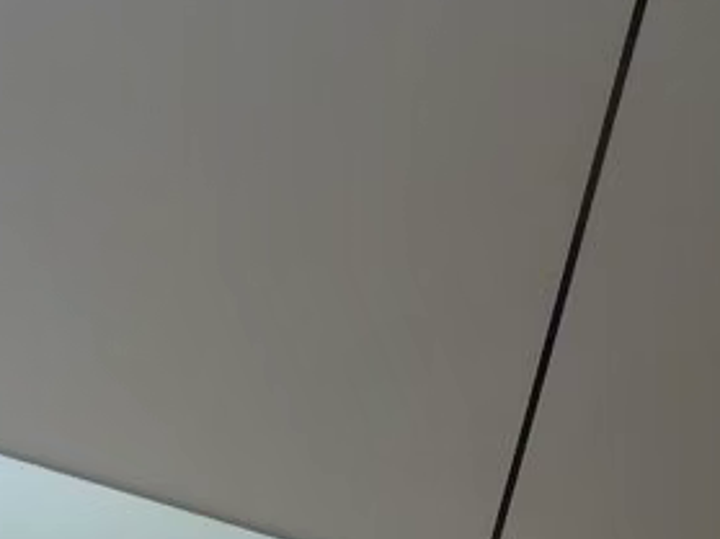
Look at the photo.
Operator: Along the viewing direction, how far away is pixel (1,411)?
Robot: 0.626m.
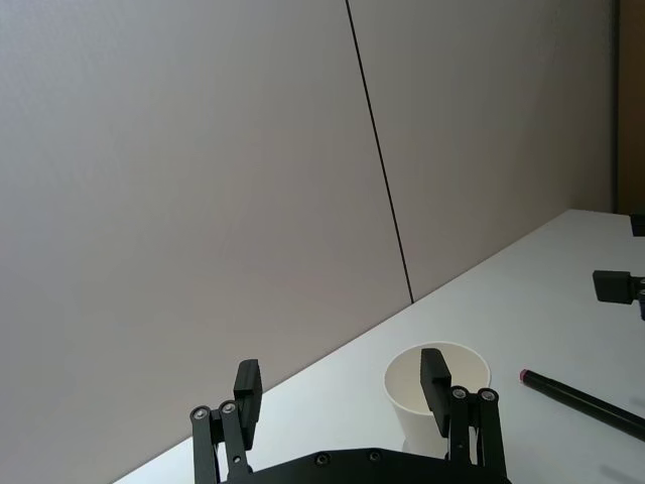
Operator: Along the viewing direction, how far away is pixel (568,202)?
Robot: 0.860m.
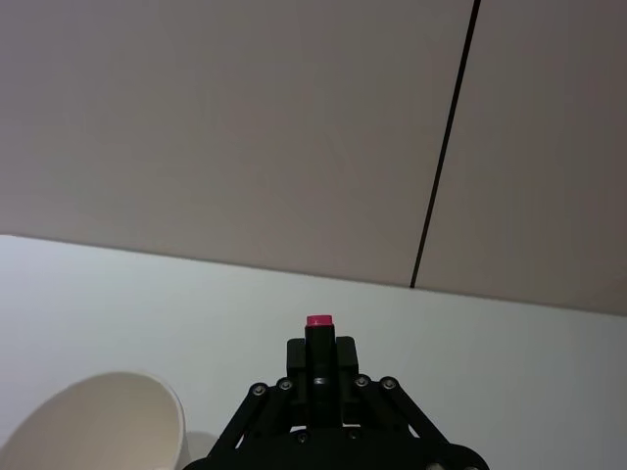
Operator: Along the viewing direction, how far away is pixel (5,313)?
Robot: 0.451m.
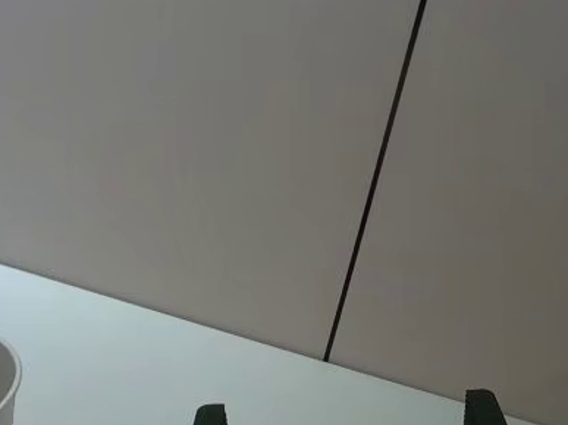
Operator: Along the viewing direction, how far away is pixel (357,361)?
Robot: 0.574m.
